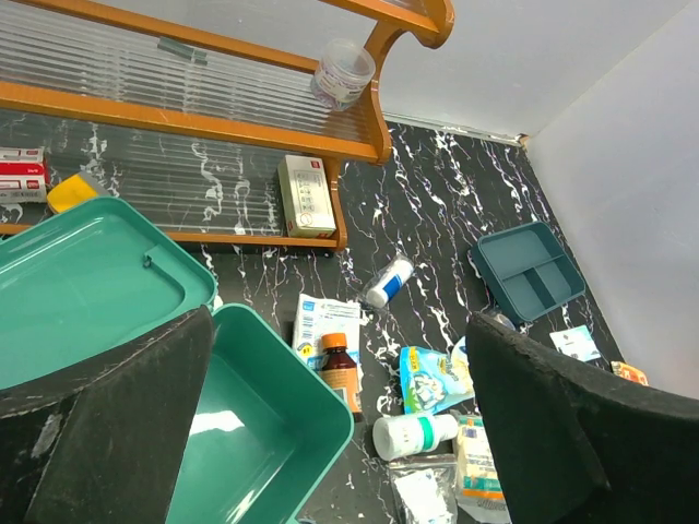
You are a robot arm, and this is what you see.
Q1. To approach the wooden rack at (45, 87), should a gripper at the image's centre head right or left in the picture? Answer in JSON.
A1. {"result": "left"}

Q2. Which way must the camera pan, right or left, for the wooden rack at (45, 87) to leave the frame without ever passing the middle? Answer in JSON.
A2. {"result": "right"}

